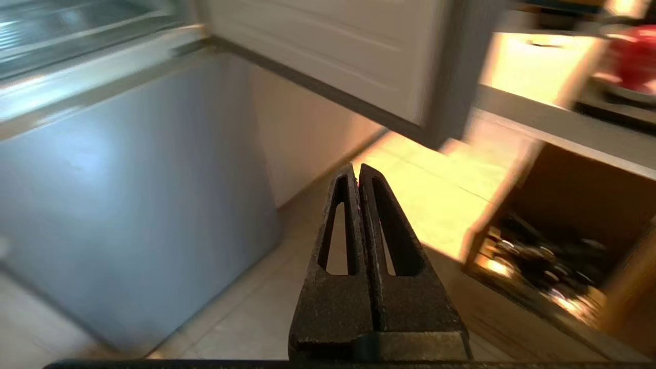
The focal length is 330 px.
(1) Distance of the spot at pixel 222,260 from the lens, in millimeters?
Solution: 1033
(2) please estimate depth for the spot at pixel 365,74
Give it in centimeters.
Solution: 48.6
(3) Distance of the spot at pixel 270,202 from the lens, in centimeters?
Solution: 108.3
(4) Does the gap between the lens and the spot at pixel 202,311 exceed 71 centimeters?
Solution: yes
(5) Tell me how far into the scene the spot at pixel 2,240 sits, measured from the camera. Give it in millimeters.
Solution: 575
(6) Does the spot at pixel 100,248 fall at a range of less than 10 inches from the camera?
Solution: no
